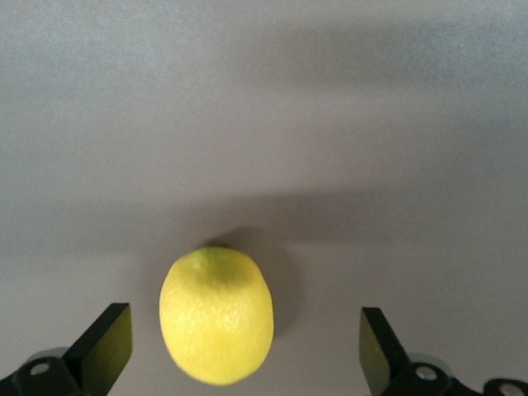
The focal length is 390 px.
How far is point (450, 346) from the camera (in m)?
0.268
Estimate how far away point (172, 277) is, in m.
0.206
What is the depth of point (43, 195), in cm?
23.2
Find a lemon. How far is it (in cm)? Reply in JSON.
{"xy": [214, 305], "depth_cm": 19.2}
